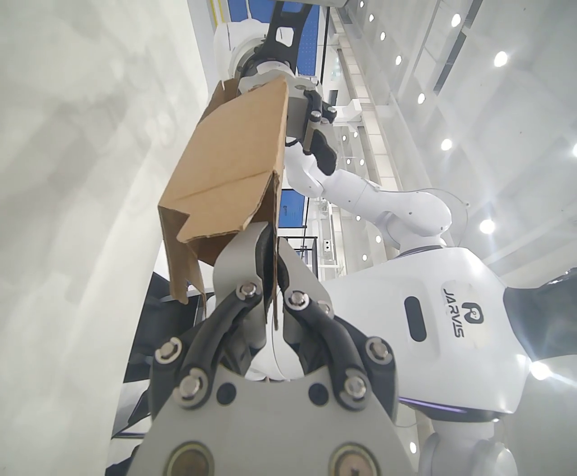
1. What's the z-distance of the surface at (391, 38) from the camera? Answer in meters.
4.676 meters.
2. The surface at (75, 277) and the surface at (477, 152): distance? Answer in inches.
199.7 inches.
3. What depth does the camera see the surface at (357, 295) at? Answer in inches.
16.2 inches.
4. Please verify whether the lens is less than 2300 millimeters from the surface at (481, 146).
Nope.
